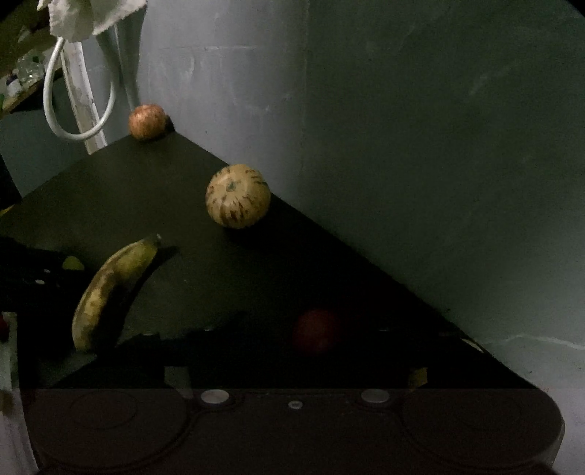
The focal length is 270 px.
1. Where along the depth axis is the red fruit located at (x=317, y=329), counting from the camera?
15.2 centimetres
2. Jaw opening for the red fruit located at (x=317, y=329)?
2.9 centimetres
